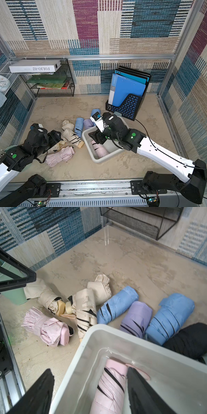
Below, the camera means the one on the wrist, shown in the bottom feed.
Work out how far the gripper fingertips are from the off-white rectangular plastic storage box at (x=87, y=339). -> ~12.2 centimeters
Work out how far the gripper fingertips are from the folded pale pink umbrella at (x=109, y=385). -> ~20.6 centimeters
